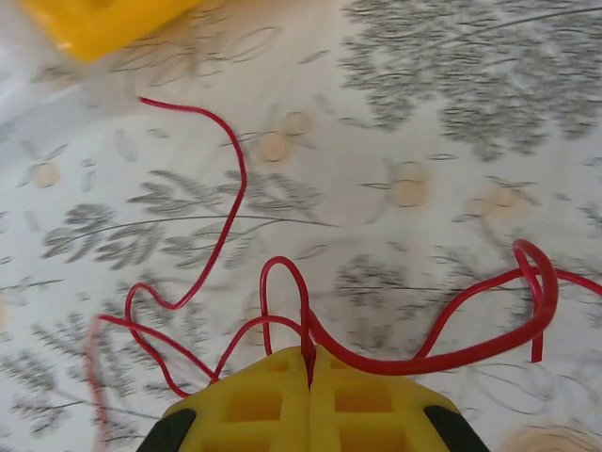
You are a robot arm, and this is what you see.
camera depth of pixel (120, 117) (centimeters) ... 13.5
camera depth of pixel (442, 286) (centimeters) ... 11.9
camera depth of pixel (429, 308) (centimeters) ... 12.0
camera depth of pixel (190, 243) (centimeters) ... 13.1
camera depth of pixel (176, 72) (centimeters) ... 13.2
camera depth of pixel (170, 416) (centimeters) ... 6.1
